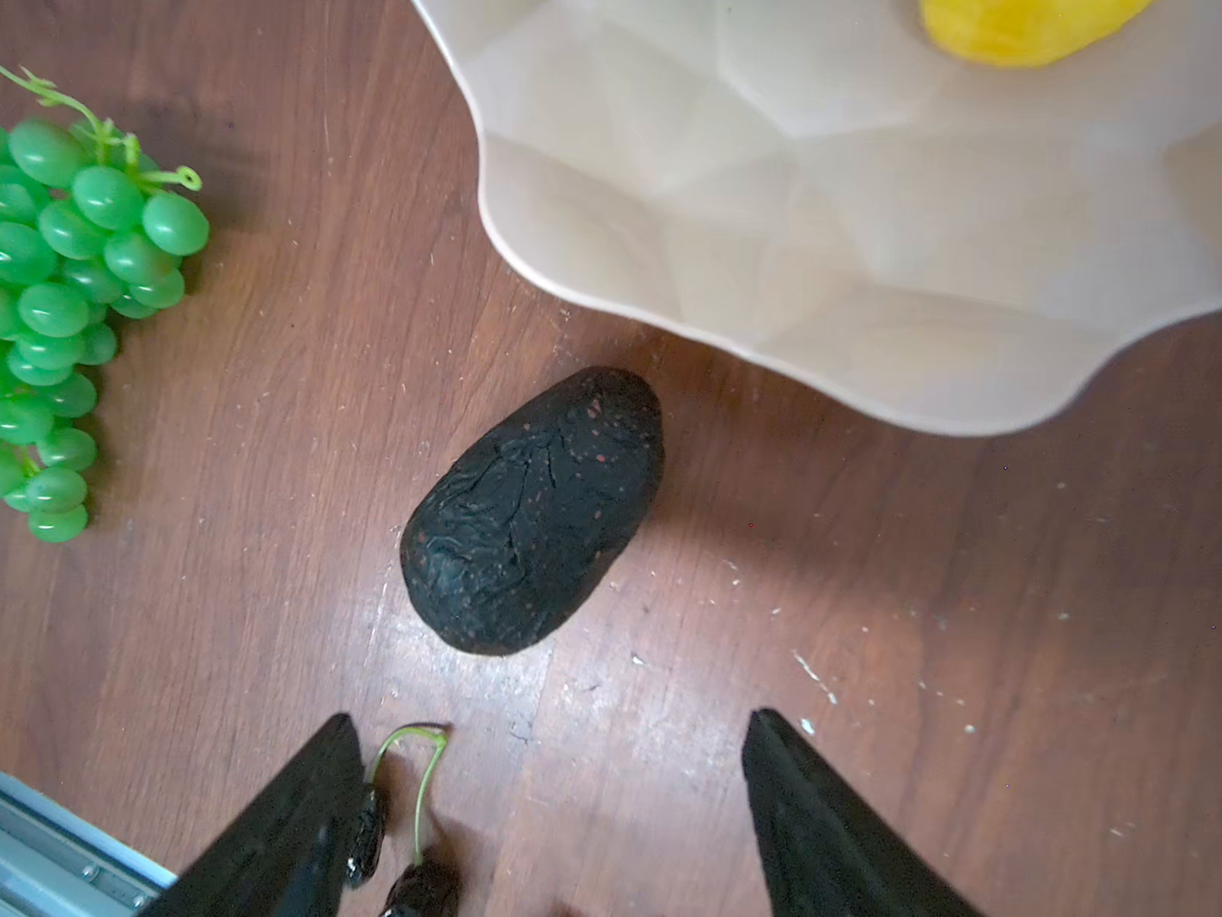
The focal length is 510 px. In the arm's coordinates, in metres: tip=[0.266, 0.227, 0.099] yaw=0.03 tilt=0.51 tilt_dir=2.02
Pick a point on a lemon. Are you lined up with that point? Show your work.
Lemon: pixel (1007, 33)
Where the gripper would land: (605, 598)
Gap right in the picture ≈ 0.106 m
Gap up in the picture ≈ 0.148 m
Picture right, in the arm's axes = (cos(yaw), sin(yaw)) = (cos(0.03), sin(0.03)) = (1.000, 0.030)
Picture up, in the arm's axes = (-sin(yaw), cos(yaw)) = (-0.030, 1.000)
Move = gap right × picture right + gap up × picture up = 0.106 × (1.000, 0.030) + 0.148 × (-0.030, 1.000) = (0.102, 0.151) m
Target = tip + move = (0.266, 0.227) + (0.102, 0.151) = (0.368, 0.378) m
Distance to move = √(0.102² + 0.151²) = 0.182 m
Lined up (within 0.02 m)? 0.182 ≥ 0.02, so no
